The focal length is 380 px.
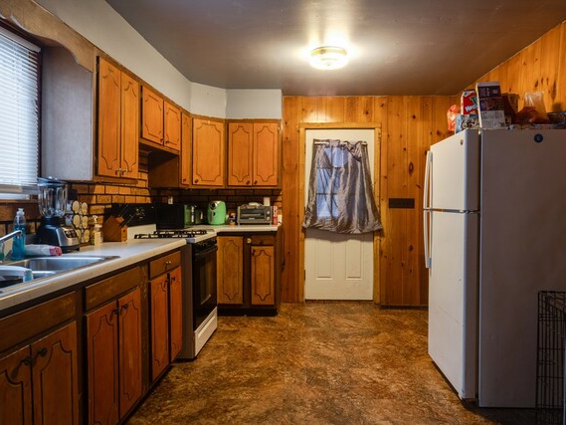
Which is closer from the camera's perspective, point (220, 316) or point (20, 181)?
point (20, 181)

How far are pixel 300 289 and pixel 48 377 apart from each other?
3.32 meters

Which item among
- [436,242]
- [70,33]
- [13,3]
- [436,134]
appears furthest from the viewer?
[436,134]

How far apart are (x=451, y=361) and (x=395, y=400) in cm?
43

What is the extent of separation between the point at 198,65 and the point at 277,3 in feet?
4.40

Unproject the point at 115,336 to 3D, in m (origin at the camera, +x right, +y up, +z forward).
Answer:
(-0.79, -0.59, 1.85)

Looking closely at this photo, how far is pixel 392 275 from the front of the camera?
4.37m

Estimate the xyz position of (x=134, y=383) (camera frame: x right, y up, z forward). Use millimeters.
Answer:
(-777, -899, 2050)

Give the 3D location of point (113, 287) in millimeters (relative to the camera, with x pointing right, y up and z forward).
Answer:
(-790, -349, 1829)

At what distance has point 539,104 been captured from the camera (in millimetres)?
2395

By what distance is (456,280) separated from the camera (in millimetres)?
2290

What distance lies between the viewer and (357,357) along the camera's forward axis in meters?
2.92

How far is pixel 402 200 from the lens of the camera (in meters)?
4.36

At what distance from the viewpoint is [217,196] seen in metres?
4.43

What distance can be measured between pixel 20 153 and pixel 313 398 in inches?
85.7

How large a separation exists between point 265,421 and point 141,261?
3.60 ft

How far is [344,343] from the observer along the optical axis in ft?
10.5

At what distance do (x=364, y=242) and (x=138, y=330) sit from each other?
297cm

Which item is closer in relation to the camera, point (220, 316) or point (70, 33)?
point (70, 33)

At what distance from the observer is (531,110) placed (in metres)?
2.28

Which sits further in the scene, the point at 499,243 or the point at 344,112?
the point at 344,112

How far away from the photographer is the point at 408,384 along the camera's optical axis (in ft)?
8.13

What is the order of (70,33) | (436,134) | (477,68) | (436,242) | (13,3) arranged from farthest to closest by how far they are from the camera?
1. (436,134)
2. (477,68)
3. (436,242)
4. (70,33)
5. (13,3)
